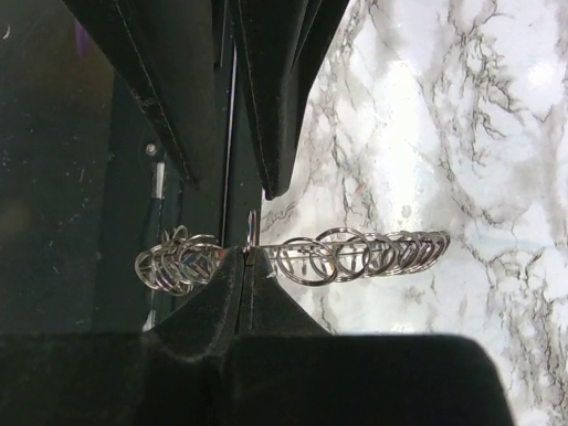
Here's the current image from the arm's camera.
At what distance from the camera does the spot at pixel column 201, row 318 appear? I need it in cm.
8.6 cm.

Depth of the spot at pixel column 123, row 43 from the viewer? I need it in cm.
8.4 cm.

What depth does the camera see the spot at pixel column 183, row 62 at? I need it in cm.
10.3 cm.

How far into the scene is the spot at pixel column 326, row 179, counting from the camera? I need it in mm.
408 mm.

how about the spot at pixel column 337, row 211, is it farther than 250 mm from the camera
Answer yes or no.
Yes.

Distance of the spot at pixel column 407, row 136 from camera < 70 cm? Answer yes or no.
Yes.

